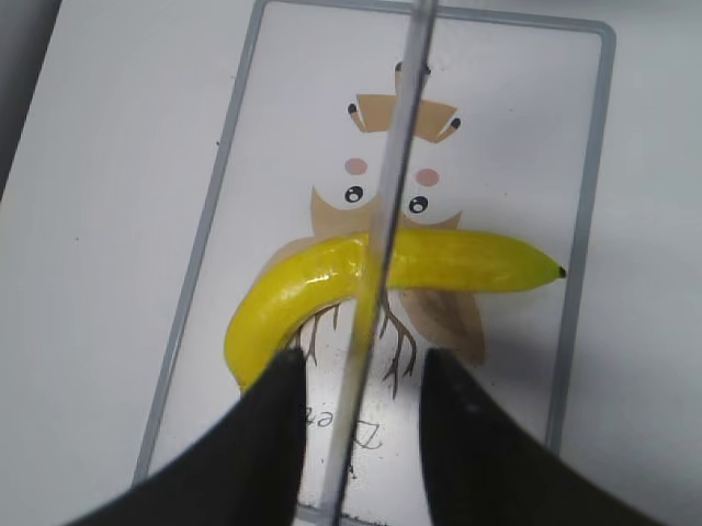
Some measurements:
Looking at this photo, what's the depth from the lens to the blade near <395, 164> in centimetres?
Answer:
31.2 centimetres
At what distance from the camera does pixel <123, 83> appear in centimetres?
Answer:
34.8 centimetres
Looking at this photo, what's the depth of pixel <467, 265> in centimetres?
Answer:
27.0 centimetres
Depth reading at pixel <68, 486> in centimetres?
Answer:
32.5 centimetres
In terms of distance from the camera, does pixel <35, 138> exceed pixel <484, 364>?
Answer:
yes
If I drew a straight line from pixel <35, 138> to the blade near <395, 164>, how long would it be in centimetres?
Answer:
23.7 centimetres
